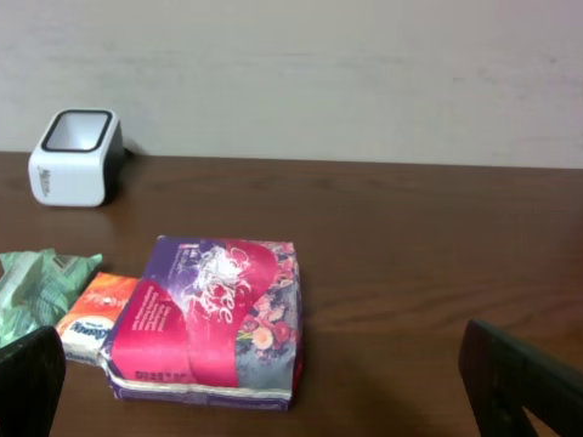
(1) I need the actual distance from pixel x=205, y=288 to pixel x=550, y=183, not the on-screen one. Report lengths in m. Tell me briefly.
Solution: About 0.528 m.
(2) I need the actual distance from pixel x=162, y=57 to pixel x=457, y=291, not the on-screen one. Report lengths in m. Tell me briefly.
Solution: About 0.449 m.
(3) I need the actual distance from pixel x=66, y=341 to pixel x=369, y=357, not the on-screen one. Report lengths in m. Tell me briefly.
Solution: About 0.213 m.
(4) Tell me the distance from the camera to pixel x=457, y=291. Report lengths in m. Tell me briefly.
Solution: Roughly 0.364 m from the viewpoint.
(5) Please identify which of pixel x=550, y=183 and pixel x=242, y=399 is nearest the camera. Tell me briefly.
Solution: Pixel x=242, y=399.
(6) Depth estimate for pixel x=66, y=341, please. Report lengths in m. Tell me briefly.
Solution: Around 0.250 m.
(7) Depth estimate for pixel x=205, y=288, please. Report lengths in m. Tell me briefly.
Solution: Around 0.261 m.
(8) farther from camera: pixel x=162, y=57 or pixel x=369, y=357? Tell me briefly.
Solution: Farther: pixel x=162, y=57
